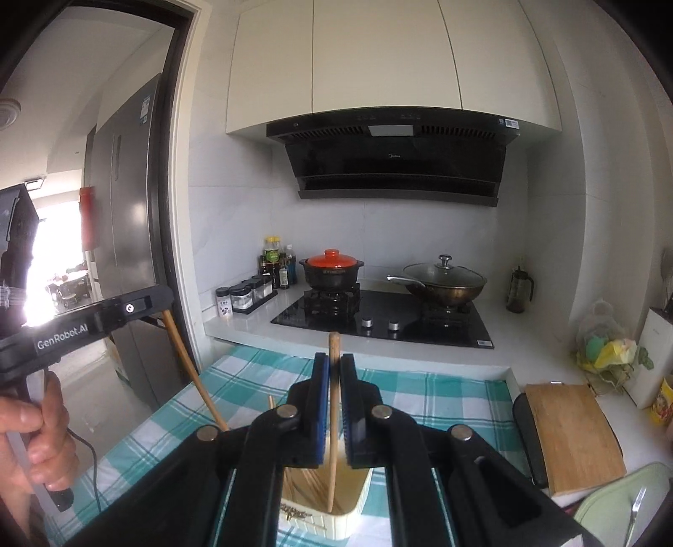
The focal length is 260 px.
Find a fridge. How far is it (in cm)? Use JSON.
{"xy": [127, 253], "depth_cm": 88.7}
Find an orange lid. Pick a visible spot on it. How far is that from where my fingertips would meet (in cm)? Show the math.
Where the fingertips would meet: pixel (334, 362), depth: about 12.9 cm
Orange lid: pixel (330, 259), depth: about 95.9 cm
Ahead = object depth - fingertip depth = 95.9 - 12.9 = 83.0 cm
Right of the fingertips: about -0.7 cm
Down from the fingertips: about -15.5 cm
Distance = sqrt(ahead^2 + right^2 + down^2) = sqrt(83.0^2 + (-0.7)^2 + (-15.5)^2) = 84.4 cm
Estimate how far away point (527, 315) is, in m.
0.868
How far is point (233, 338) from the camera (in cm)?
85.0
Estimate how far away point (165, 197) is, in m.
0.686
